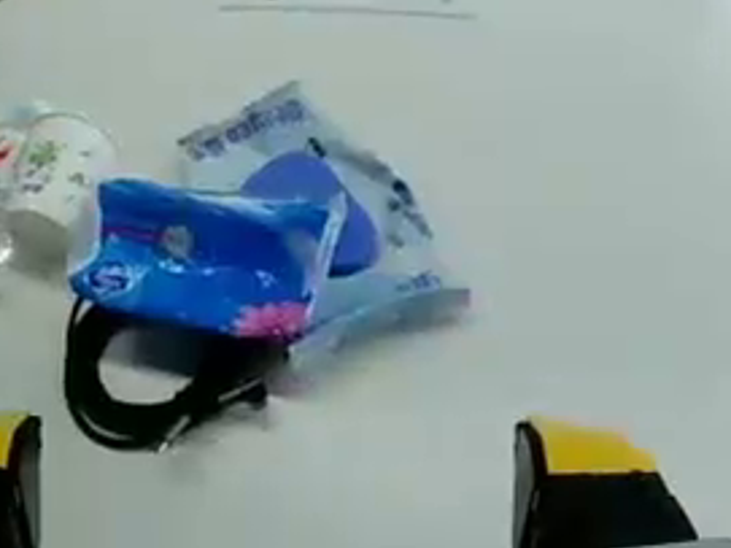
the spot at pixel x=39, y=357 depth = 295 millimeters
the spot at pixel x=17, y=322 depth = 311 millimeters
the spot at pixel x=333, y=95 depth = 447 millimeters
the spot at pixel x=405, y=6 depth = 546 millimeters
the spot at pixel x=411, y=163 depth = 387 millimeters
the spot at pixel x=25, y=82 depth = 509 millimeters
